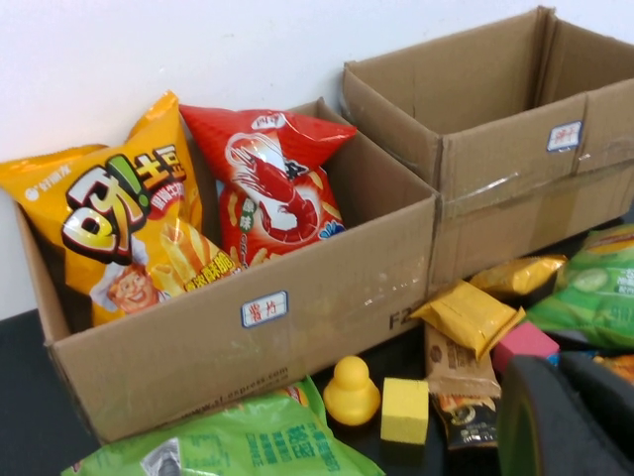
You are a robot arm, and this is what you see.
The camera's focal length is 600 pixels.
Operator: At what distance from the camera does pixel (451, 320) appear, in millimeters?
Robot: roughly 534 mm
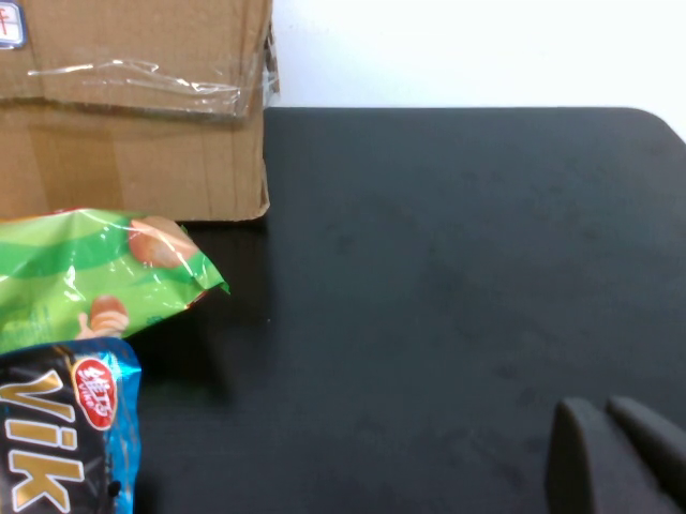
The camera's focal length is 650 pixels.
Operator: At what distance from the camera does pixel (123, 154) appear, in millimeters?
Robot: roughly 429 mm
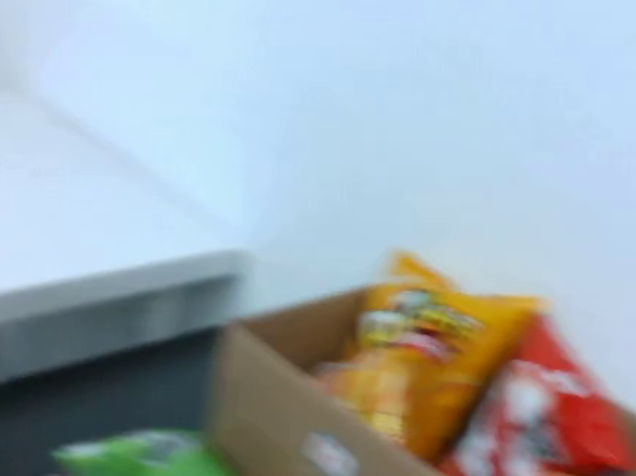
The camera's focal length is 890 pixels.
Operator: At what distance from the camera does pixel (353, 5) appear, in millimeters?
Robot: roughly 825 mm
